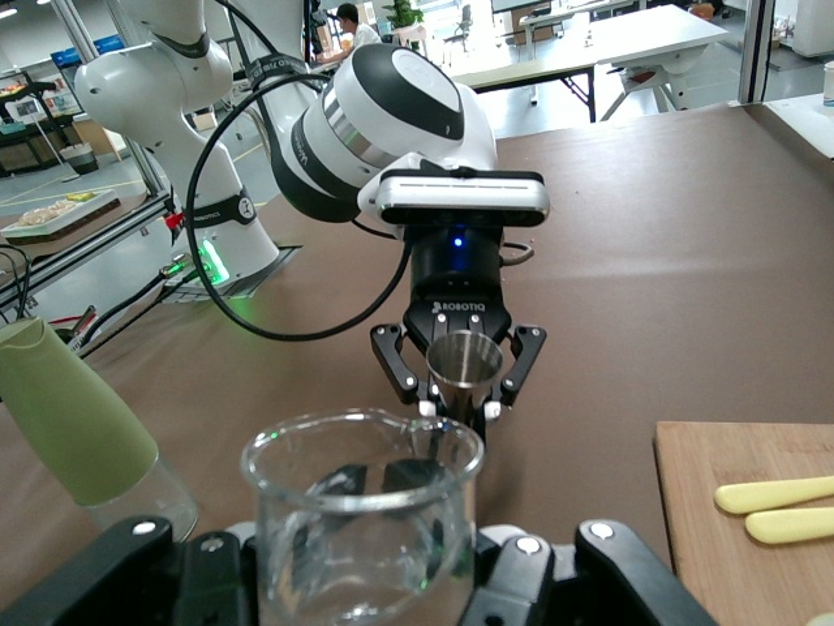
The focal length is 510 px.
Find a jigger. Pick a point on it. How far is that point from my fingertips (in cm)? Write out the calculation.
Where the fingertips would meet: at (387, 499), depth ≈ 16.4 cm
Jigger: at (464, 359), depth ≈ 30.8 cm
Forward = object depth - fingertip depth = 30.8 - 16.4 = 14.4 cm
Right of the fingertips ≈ 3.8 cm
Down from the fingertips ≈ -3.3 cm
Straight-line distance = √(forward² + right² + down²) = √(14.4² + 3.8² + (-3.3)²) = 15.3 cm
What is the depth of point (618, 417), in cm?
46.9
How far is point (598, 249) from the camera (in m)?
0.742
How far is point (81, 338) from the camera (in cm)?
86.3
